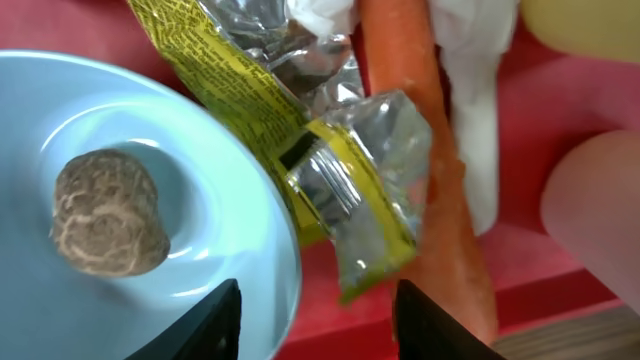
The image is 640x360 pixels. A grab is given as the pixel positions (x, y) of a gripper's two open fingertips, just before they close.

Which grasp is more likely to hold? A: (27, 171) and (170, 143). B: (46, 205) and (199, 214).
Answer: B

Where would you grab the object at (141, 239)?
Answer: [[49, 220], [190, 194]]

